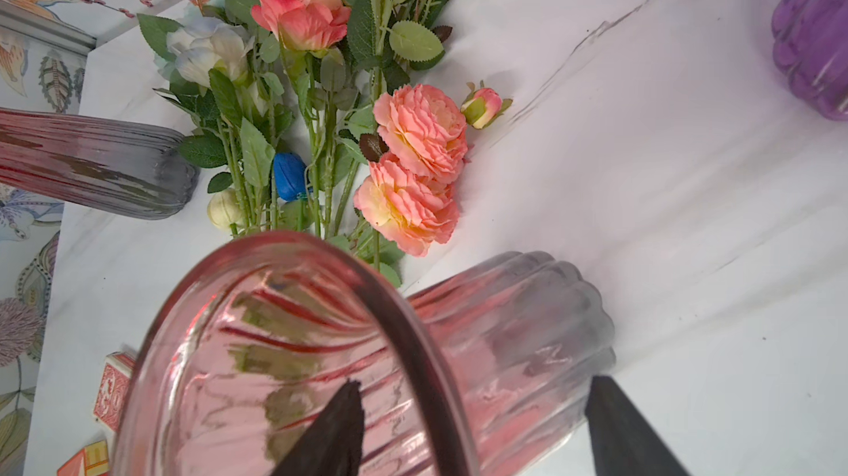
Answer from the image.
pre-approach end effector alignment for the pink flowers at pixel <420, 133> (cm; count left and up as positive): [3.7, 0.3]
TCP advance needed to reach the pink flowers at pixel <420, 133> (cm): 18.7
